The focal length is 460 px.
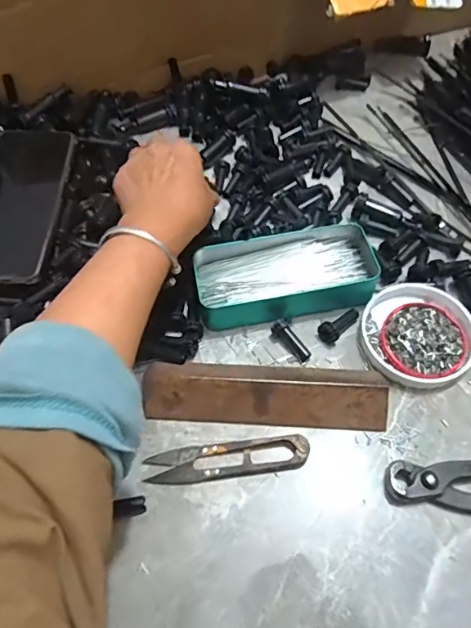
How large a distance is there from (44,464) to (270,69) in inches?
22.97

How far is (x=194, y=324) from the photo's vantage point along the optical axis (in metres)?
0.378

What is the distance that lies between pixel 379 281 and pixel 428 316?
0.178 ft

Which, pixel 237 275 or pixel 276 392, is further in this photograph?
pixel 237 275

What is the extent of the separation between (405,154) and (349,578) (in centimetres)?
41.8

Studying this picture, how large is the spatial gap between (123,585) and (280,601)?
102 mm

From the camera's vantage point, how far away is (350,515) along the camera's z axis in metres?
0.311

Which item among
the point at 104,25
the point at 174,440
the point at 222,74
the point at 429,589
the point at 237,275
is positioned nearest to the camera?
the point at 429,589

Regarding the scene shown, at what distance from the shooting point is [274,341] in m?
0.385

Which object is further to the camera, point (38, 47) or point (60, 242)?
point (38, 47)

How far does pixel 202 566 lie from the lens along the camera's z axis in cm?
30.0

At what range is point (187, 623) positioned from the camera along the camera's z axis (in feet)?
0.934

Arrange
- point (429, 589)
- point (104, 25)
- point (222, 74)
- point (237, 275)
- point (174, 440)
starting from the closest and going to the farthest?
point (429, 589), point (174, 440), point (237, 275), point (104, 25), point (222, 74)

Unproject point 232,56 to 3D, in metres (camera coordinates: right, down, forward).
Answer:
(-0.004, -0.323, 0.570)

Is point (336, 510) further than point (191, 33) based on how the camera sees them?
No

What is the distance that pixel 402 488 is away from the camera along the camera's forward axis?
306mm

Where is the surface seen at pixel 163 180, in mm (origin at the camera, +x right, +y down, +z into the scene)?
(-56, -104, 353)

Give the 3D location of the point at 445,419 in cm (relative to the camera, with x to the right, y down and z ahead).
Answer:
(15.9, 8.0, 34.6)

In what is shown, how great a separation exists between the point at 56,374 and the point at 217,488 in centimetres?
16.6

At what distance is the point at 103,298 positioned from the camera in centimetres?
25.5

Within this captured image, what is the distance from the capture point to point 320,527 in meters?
0.308

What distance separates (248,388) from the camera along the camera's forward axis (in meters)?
0.339

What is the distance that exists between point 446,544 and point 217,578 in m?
0.152
